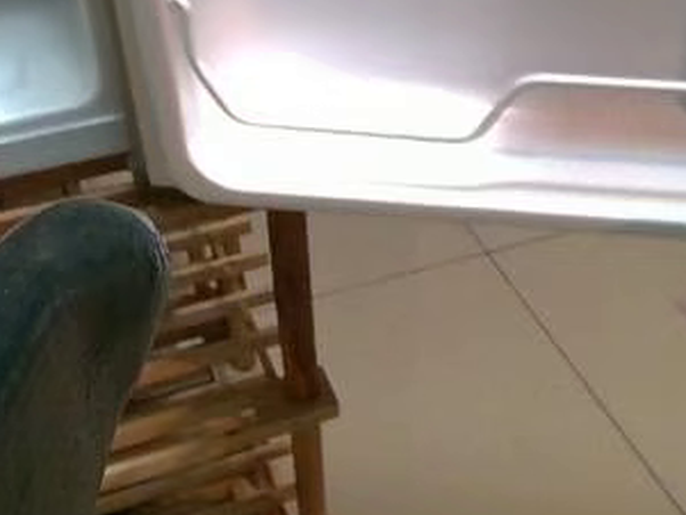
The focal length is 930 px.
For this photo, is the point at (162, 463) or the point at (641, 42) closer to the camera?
point at (641, 42)
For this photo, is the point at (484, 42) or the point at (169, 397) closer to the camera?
point at (484, 42)
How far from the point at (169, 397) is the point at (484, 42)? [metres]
0.42
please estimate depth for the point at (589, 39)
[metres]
0.33
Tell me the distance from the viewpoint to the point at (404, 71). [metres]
0.35
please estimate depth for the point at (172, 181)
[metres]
0.37
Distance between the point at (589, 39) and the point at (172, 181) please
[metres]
0.17
